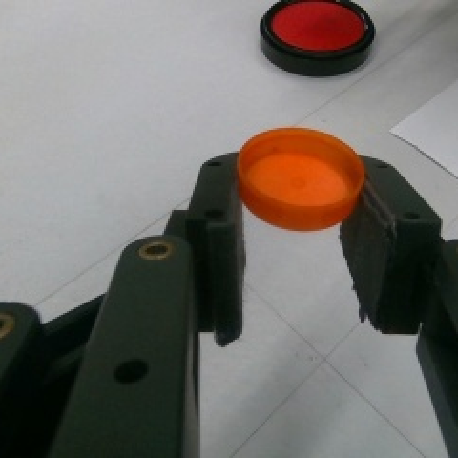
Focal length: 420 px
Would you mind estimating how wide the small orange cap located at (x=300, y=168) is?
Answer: Approximately 3.1 cm.
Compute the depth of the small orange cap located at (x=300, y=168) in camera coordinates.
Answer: 10.8 cm from the camera.
